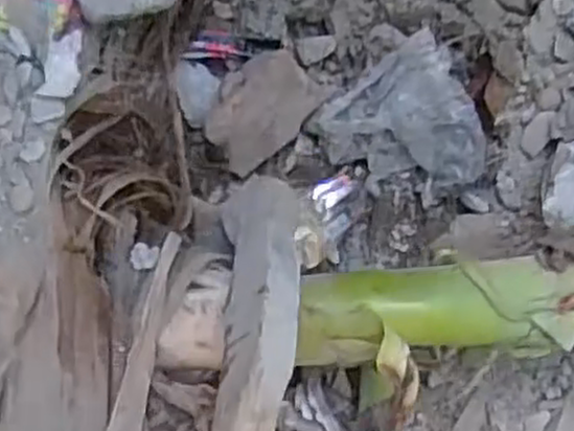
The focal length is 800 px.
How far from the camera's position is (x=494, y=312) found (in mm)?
648

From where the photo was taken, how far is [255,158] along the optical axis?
2.635 ft

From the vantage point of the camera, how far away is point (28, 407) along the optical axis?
65.3 cm

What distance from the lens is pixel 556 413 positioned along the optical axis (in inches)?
32.82

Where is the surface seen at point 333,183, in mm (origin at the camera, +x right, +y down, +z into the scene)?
(47, -31, 823)

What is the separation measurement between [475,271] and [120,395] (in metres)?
0.314

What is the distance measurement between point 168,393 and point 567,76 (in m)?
0.463

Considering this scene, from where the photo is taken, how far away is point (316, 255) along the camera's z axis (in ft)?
2.610

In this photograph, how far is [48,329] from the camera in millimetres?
626

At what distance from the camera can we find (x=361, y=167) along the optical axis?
823 millimetres

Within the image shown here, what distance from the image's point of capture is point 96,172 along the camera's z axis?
635 millimetres

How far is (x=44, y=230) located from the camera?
607mm

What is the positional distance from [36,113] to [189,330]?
0.212m

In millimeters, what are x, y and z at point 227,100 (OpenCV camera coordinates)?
(-54, -104, 759)

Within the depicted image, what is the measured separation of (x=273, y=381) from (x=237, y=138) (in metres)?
0.288

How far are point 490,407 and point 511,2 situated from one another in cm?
41.7

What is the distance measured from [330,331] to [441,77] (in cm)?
26.8

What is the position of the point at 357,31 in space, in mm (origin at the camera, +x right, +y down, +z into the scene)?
(69, -176, 797)
